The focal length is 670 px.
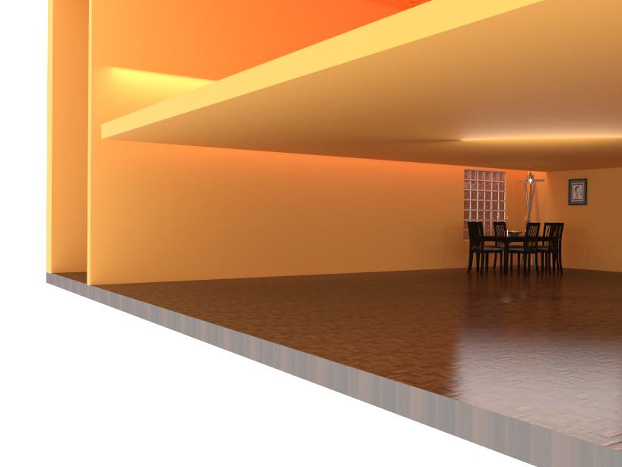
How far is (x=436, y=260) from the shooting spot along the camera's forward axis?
37.0 ft

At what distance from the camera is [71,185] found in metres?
9.98

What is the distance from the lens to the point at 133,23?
8.38 m

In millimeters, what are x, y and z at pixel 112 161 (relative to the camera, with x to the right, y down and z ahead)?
(-2418, -878, 8290)

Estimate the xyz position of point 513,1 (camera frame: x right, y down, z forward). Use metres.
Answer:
(0.85, -0.97, 2.80)

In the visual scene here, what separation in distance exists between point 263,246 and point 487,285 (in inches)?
122

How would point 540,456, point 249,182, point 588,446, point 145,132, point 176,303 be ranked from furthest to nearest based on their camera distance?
1. point 249,182
2. point 145,132
3. point 176,303
4. point 540,456
5. point 588,446

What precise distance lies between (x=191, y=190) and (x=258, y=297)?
7.98 feet

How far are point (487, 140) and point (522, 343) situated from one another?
3439mm

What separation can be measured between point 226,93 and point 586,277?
6941 mm

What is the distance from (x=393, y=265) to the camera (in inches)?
424

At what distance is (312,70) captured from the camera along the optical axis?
13.4ft

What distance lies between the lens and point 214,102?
5248 mm

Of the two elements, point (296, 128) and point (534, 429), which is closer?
point (534, 429)

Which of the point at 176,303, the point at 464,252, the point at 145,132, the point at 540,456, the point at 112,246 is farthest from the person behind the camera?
the point at 464,252

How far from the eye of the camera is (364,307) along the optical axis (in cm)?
630

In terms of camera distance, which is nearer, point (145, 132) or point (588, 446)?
point (588, 446)

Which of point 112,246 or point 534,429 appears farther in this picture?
point 112,246

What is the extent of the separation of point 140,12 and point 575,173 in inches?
302

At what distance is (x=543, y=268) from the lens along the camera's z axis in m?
10.9

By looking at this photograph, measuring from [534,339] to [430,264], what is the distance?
655 centimetres

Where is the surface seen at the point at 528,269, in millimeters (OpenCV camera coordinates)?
(3472, 578, 10709)

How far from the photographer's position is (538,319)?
18.5 ft
